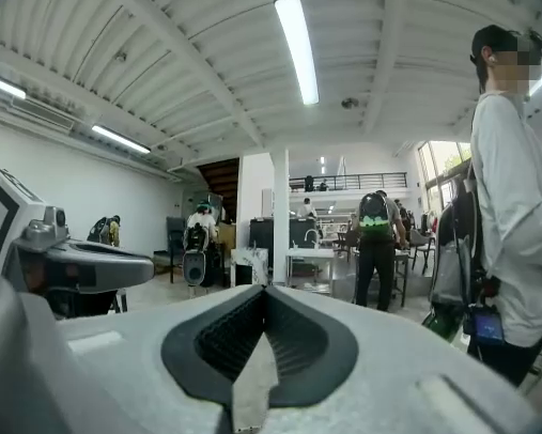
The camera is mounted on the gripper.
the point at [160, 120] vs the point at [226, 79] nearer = the point at [226, 79]
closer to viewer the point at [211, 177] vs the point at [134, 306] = the point at [134, 306]
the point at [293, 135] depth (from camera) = 2.67 metres
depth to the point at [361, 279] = 1.67 metres
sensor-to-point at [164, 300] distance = 1.97 metres
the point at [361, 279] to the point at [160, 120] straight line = 3.76 metres
